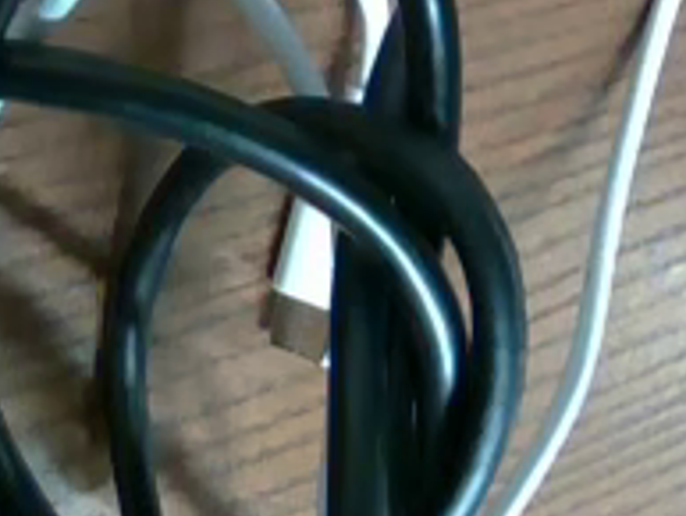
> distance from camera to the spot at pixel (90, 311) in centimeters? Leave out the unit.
12.5
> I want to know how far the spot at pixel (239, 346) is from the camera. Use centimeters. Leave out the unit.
13.9
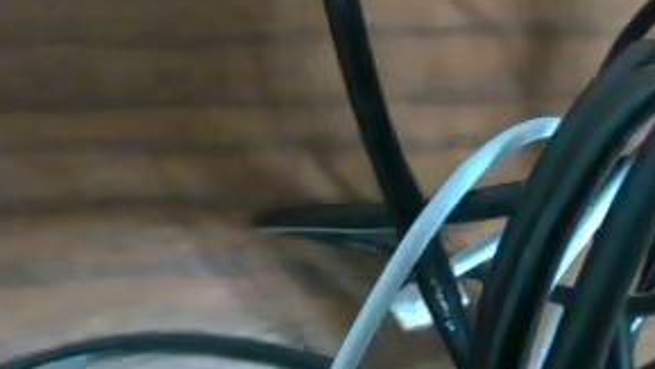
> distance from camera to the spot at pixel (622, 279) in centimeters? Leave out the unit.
7.0
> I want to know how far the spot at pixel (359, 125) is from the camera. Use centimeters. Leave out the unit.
17.4
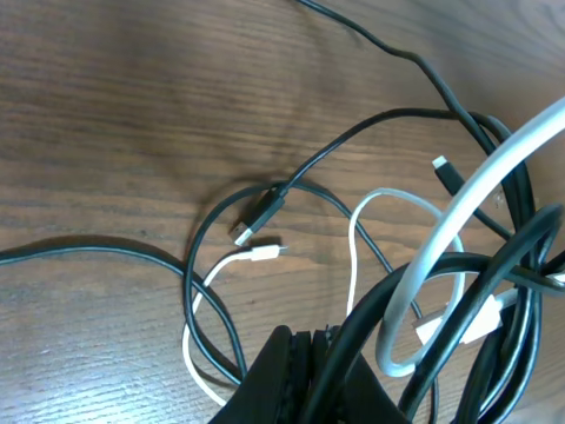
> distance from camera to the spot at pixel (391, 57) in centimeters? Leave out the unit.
31.9
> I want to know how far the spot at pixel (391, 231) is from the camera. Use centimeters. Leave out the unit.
30.0
